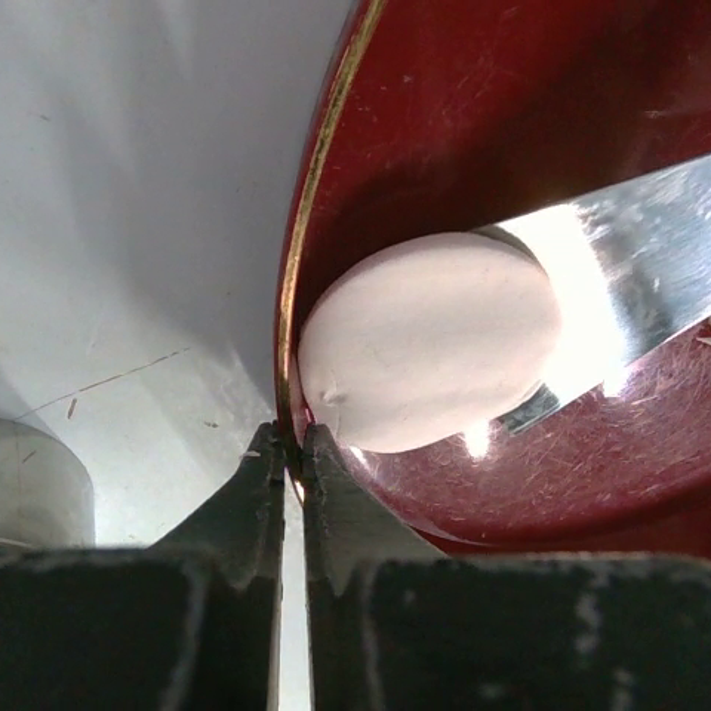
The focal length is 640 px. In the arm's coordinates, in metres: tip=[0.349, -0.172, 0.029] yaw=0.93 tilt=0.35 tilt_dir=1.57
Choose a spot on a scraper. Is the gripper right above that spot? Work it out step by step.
Scraper: at (710, 237)
Spot straight below the gripper: (278, 389)
Gap right in the picture ≈ 0.095 m
Gap up in the picture ≈ 0.040 m
Picture right, in the arm's axes = (cos(yaw), sin(yaw)) = (cos(0.93), sin(0.93)) = (0.598, 0.802)
Picture up, in the arm's axes = (-sin(yaw), cos(yaw)) = (-0.802, 0.598)
Move = gap right · picture right + gap up · picture up = 0.095 · (0.598, 0.802) + 0.040 · (-0.802, 0.598) = (0.025, 0.100) m
Goal = tip + move = (0.349, -0.172) + (0.025, 0.100) = (0.374, -0.072) m
Length of the move = √(0.025² + 0.100²) = 0.103 m
Lined up (within 0.02 m)? 0.103 ≥ 0.02, so no
